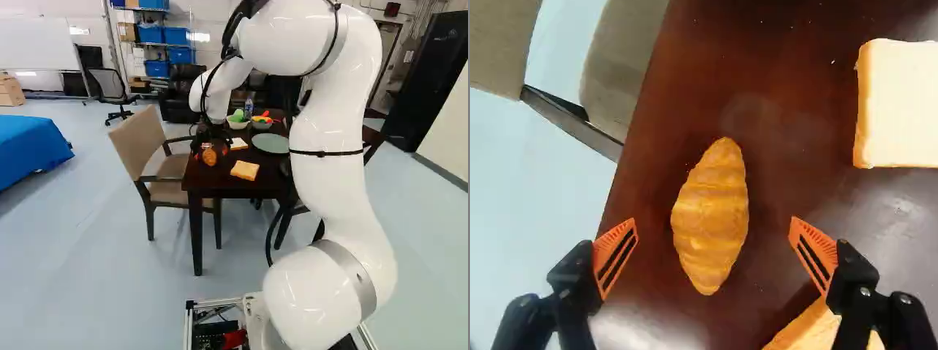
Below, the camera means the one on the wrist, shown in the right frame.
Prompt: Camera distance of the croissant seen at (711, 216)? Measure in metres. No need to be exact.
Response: 0.15 metres

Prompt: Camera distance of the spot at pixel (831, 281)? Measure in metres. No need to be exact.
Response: 0.11 metres

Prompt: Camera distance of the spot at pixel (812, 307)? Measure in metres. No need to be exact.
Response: 0.18 metres

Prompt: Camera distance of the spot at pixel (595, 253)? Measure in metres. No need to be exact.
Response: 0.13 metres

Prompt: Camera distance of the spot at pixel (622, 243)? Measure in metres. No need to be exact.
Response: 0.15 metres

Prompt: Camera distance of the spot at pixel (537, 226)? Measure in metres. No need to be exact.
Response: 1.00 metres

